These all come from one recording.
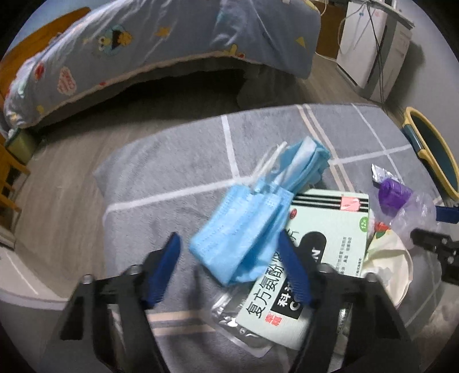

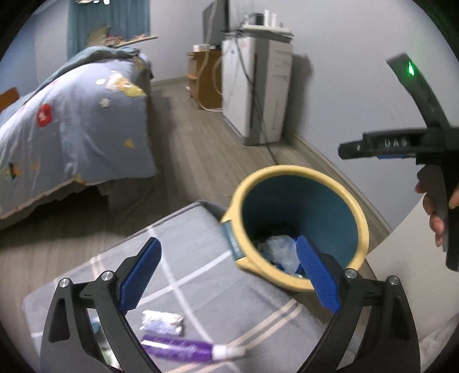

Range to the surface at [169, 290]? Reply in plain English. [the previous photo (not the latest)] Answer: About 13.0cm from the camera.
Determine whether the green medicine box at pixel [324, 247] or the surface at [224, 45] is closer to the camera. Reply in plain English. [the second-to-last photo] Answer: The green medicine box at pixel [324, 247] is closer to the camera.
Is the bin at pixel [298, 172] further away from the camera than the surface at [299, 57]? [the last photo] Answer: nope
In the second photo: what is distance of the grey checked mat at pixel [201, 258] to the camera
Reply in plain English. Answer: Depth: 25.2cm.
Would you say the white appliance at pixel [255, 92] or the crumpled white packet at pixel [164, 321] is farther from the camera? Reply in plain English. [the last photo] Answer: The white appliance, by depth.
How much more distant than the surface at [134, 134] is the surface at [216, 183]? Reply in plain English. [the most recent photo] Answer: Around 29.9cm, I think.
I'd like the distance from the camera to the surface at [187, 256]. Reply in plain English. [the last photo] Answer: 25.4cm or so.
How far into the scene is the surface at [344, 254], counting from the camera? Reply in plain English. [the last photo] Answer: Approximately 27.5cm.
